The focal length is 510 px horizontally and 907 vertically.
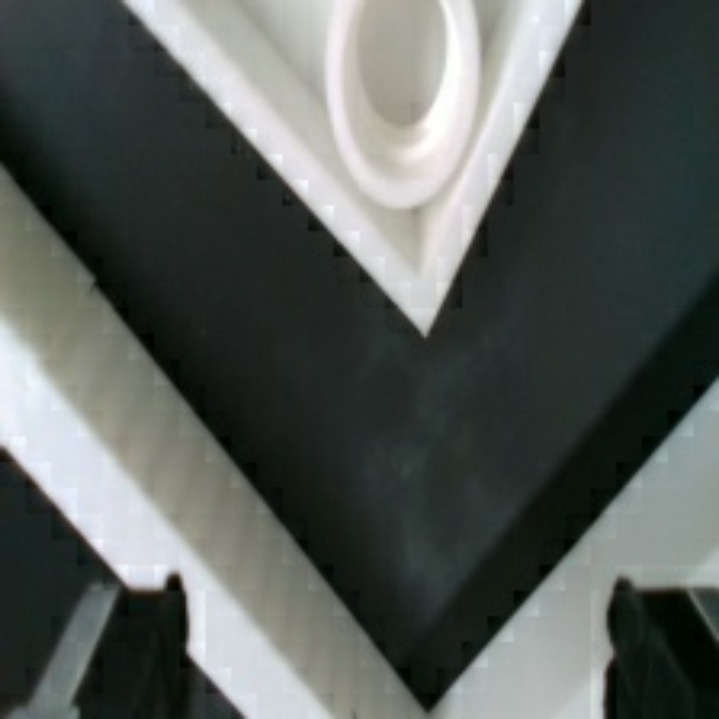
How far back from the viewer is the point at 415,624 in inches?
7.53

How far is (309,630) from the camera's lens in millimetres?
172

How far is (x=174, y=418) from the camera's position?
6.29 inches

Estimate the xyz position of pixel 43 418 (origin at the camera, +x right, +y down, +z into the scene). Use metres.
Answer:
(-0.090, 0.010, 0.143)

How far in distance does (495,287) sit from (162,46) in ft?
0.334

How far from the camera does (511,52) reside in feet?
0.361

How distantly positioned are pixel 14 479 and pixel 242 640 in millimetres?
92

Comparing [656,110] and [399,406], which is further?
[399,406]

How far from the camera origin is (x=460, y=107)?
4.35 inches

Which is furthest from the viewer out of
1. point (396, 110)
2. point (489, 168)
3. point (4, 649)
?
point (4, 649)

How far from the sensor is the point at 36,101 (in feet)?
0.469

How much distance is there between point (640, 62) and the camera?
133 mm

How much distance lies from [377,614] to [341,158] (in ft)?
0.351

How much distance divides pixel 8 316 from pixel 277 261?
72 mm

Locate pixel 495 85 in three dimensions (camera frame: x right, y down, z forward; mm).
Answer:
(29, -33, 112)

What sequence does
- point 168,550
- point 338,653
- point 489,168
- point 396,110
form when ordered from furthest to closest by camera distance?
point 338,653 > point 168,550 > point 396,110 > point 489,168

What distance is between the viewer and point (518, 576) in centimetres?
18.2

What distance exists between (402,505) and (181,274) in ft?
0.277

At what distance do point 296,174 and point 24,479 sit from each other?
13.4 centimetres

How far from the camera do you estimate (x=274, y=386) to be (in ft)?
0.542

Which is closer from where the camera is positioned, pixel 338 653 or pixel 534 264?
pixel 534 264

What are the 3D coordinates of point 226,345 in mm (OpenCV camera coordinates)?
(-44, -2, 162)
